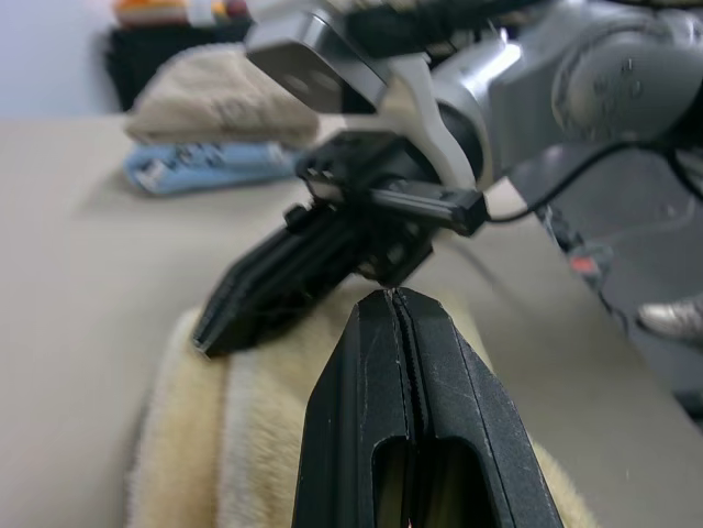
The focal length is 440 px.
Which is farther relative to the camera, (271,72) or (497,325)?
(497,325)

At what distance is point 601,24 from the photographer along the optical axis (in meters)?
0.182

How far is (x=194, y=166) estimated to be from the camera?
0.359 metres

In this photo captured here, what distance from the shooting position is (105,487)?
146 mm

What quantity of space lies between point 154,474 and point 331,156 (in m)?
0.130

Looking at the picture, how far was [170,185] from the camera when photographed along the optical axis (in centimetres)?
35.3

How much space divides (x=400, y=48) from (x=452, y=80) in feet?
0.147

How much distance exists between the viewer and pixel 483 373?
0.071 metres

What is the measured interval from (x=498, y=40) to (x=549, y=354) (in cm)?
14.8

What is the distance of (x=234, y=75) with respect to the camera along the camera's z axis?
1.244ft

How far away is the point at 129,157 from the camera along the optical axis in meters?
0.357

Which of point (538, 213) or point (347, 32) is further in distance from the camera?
point (538, 213)

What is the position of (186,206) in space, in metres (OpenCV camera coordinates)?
(-0.132, -0.048, 0.343)

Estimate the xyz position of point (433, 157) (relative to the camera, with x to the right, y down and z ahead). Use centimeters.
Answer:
(3.3, -4.4, 17.8)

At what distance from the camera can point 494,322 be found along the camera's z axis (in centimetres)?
21.4

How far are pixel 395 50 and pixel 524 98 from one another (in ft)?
0.242

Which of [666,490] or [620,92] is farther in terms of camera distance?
[620,92]

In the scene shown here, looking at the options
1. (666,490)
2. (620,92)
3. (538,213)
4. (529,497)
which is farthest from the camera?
(538,213)

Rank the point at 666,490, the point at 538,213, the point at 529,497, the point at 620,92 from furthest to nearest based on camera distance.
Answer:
the point at 538,213, the point at 620,92, the point at 666,490, the point at 529,497

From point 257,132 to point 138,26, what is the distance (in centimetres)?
84.9

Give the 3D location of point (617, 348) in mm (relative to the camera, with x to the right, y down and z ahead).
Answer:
(123, 38, 200)

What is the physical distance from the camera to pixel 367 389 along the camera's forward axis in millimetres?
63

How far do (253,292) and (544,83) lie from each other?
0.512 ft
